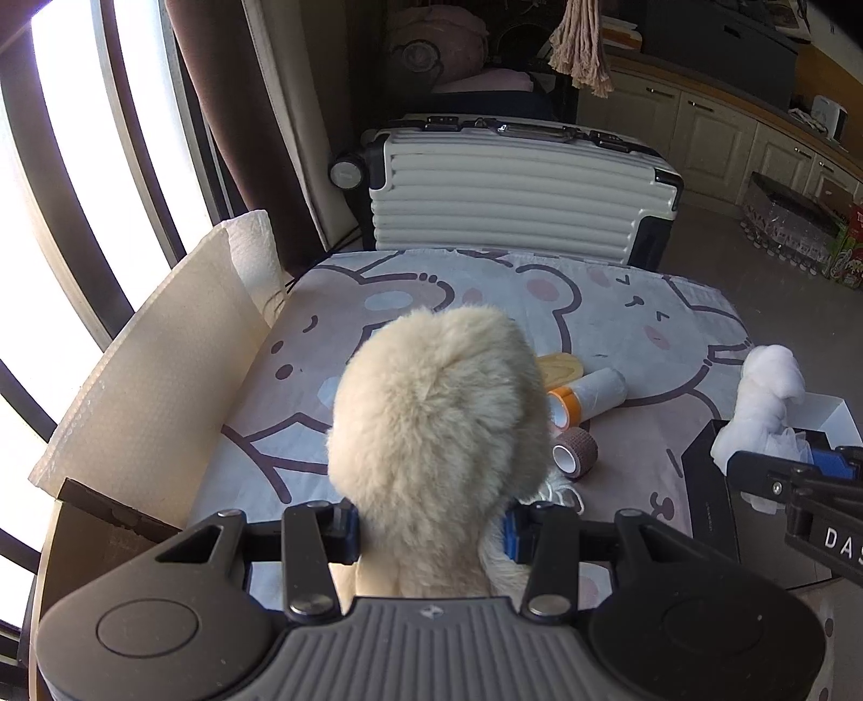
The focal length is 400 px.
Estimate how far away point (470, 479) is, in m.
0.111
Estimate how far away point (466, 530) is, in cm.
11.0
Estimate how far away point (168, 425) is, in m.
0.373
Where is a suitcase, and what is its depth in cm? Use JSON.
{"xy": [451, 181], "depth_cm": 52.5}
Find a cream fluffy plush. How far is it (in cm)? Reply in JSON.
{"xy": [438, 434], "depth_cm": 11.2}
